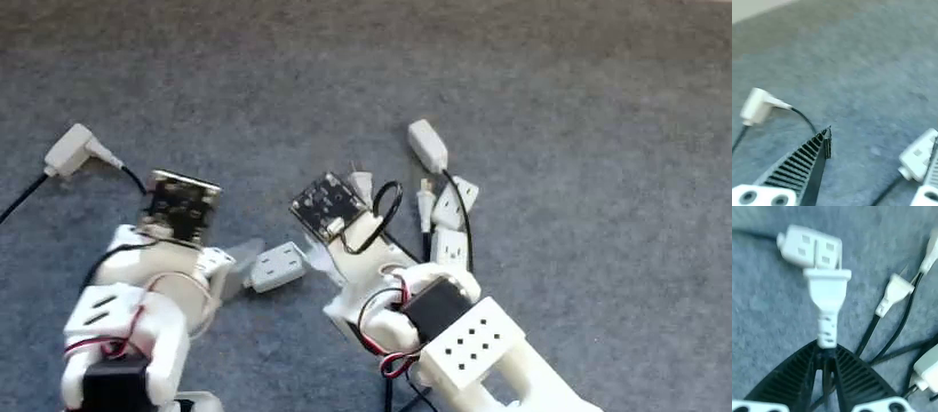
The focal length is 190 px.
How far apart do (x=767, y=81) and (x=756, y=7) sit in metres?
0.224

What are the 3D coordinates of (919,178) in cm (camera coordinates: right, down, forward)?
(8.0, 7.2, 18.4)

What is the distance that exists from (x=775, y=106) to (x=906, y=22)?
0.233 meters

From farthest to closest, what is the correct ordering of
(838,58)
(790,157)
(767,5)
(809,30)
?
(767,5) > (809,30) > (838,58) > (790,157)

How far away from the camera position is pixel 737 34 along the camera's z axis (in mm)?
432

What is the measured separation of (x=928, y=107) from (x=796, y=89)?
0.620 feet

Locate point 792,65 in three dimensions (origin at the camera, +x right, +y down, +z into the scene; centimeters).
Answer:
(-7.2, -6.4, 33.4)

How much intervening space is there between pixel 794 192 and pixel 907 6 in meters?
0.323

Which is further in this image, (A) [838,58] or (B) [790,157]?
(A) [838,58]

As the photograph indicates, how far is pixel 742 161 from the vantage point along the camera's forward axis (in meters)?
0.280

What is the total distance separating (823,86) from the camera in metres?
0.292

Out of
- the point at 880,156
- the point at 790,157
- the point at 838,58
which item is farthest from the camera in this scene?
the point at 838,58

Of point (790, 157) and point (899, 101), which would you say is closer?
point (790, 157)

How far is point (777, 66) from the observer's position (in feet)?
1.127

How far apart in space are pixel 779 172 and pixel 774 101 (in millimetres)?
204

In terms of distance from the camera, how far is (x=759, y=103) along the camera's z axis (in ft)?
0.914

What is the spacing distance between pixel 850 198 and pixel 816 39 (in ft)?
0.836

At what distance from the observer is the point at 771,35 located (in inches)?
15.35

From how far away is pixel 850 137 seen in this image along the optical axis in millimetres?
243

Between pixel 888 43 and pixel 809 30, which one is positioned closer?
pixel 888 43

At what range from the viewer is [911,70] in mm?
255

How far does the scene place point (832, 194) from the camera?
0.724 feet

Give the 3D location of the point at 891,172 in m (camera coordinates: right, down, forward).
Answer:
(0.060, 0.075, 0.210)
